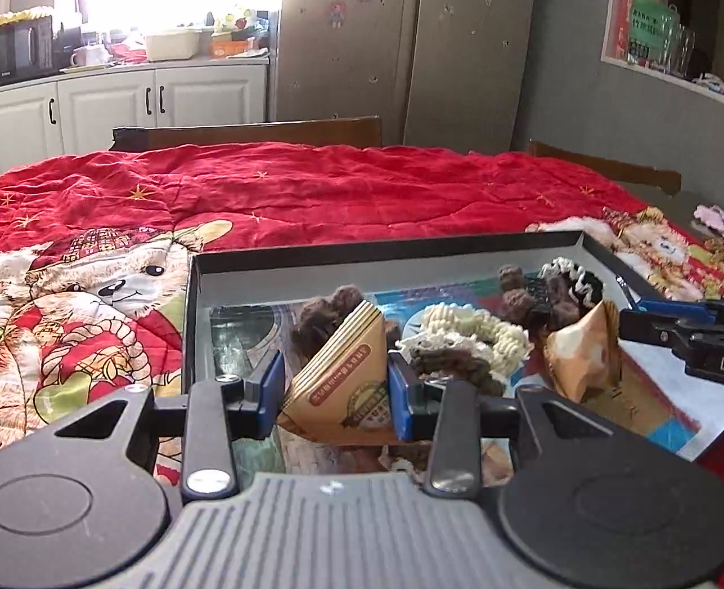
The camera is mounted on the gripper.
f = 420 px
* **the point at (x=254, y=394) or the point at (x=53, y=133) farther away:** point at (x=53, y=133)
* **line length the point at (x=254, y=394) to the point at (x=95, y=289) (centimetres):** 21.9
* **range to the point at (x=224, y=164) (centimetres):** 45.3
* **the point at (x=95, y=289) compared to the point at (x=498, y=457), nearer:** point at (x=498, y=457)
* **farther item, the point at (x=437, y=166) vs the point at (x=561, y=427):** point at (x=437, y=166)
